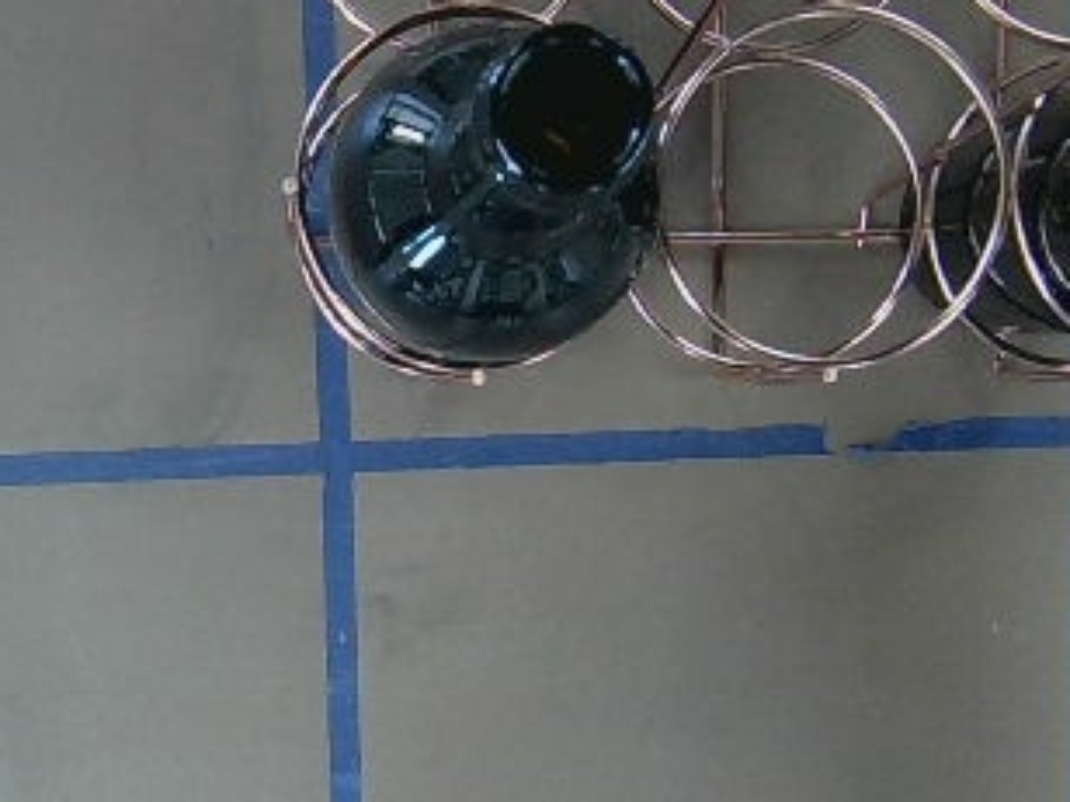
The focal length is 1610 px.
<question>What width must the gripper clear to close on the racked bottle at (x=484, y=123)?
[A] 12.4 cm
[B] 6.9 cm</question>
<answer>[B] 6.9 cm</answer>
<question>Report the depth value at the racked bottle at (x=484, y=123).
[A] 13.6 cm
[B] 24.9 cm
[C] 45.8 cm
[D] 84.3 cm</question>
<answer>[B] 24.9 cm</answer>
